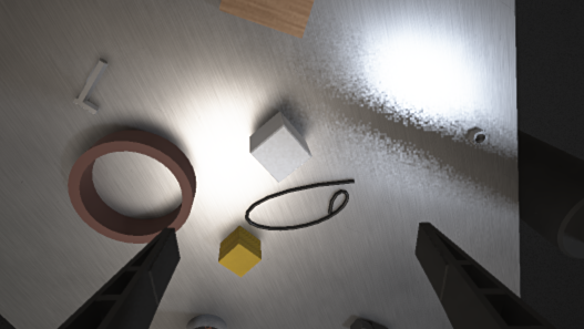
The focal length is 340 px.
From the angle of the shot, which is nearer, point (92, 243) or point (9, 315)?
point (92, 243)

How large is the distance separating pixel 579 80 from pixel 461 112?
3.913 feet

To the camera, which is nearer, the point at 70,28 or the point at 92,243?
the point at 70,28

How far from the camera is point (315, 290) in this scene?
0.36 metres

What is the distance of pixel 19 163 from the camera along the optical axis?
26.5 cm

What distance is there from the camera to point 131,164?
0.28 meters

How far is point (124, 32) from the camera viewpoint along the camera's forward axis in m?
0.23

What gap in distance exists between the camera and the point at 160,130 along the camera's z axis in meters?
0.27

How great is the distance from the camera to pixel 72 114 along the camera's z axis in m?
0.25

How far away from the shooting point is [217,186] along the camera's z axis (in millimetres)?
294

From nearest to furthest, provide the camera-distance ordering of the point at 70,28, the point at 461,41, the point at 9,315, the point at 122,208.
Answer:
the point at 70,28 < the point at 461,41 < the point at 122,208 < the point at 9,315

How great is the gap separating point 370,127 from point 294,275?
6.65 inches

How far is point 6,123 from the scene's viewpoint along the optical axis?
251 mm

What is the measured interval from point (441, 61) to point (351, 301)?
0.850ft

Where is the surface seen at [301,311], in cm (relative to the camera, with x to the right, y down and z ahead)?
(1.1, 16.2, 37.1)

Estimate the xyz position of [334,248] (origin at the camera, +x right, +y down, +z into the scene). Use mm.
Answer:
(42, 84, 338)

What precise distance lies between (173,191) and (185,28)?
0.434 ft
